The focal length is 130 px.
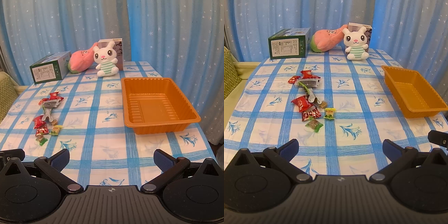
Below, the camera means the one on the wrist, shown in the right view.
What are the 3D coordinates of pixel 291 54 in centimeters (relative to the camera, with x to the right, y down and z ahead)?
(-24.2, -30.3, 61.4)

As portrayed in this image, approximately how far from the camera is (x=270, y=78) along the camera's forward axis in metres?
0.48

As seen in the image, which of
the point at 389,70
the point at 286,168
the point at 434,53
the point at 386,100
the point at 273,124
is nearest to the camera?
the point at 286,168

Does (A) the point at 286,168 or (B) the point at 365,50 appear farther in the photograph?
(B) the point at 365,50

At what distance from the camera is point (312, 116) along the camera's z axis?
0.36 meters

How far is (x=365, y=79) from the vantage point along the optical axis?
0.53 meters

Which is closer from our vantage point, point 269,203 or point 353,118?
point 269,203

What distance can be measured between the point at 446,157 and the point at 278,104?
427 millimetres

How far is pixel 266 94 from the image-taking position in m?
0.42

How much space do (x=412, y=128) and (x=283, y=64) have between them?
2.053ft

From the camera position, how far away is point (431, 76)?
0.93 m

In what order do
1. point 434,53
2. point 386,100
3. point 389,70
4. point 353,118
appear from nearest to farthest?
point 353,118 → point 386,100 → point 389,70 → point 434,53

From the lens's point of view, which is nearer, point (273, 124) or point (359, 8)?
point (273, 124)

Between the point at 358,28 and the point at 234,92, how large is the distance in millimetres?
1149

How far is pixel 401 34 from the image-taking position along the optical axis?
0.73 metres

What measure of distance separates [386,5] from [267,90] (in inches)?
37.05

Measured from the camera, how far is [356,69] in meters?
0.58

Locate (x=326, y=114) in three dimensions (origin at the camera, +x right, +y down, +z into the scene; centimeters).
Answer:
(-2.9, 0.8, 36.6)

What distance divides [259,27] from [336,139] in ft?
3.98

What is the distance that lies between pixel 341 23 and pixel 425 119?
863mm

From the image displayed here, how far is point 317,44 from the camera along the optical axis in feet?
2.05

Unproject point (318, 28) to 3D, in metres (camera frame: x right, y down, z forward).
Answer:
(-0.143, -0.638, 0.829)

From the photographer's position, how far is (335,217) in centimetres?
3.7
